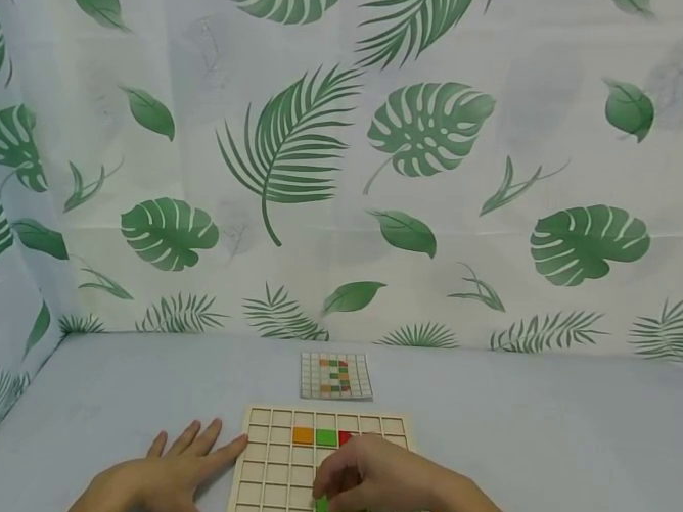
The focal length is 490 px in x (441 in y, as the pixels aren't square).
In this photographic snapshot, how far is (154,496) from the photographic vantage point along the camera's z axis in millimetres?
487

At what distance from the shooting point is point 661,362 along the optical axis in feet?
2.880

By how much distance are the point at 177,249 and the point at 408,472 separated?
0.447 meters

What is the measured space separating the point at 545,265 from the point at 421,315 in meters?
0.197

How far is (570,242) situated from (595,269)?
0.227ft

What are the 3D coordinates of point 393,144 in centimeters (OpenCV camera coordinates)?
(6.4, -15.8, 63.8)

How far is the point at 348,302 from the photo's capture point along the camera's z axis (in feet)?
2.637

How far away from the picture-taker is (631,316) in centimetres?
82.4

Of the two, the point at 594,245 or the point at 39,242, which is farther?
the point at 594,245

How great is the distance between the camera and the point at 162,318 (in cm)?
81.7

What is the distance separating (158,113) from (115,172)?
0.117 metres

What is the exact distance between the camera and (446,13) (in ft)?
1.840

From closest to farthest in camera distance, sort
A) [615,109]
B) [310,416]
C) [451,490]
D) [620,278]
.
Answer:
[451,490] < [615,109] < [310,416] < [620,278]

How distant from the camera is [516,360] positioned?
849 mm

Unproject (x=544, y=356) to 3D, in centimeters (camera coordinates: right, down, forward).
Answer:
(32.3, 17.8, 87.5)

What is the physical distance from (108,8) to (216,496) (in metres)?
0.652

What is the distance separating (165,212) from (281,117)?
23.1 centimetres

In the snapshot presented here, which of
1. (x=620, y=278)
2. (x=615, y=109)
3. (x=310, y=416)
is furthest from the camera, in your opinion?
(x=620, y=278)

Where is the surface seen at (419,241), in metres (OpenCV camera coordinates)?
(0.108, -0.023, 0.728)

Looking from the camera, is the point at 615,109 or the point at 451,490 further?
the point at 615,109

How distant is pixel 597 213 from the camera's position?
70.7cm

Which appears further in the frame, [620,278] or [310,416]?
[620,278]

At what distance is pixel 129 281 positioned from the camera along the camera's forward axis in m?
0.759
